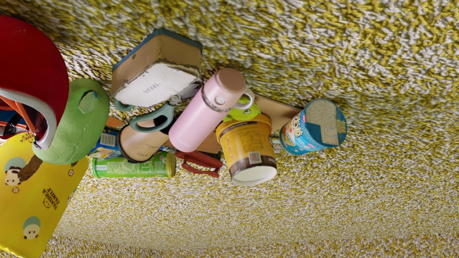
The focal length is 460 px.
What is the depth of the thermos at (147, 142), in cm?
98.0
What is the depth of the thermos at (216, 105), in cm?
83.0
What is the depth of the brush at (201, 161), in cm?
116.8
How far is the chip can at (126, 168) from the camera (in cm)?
121.7
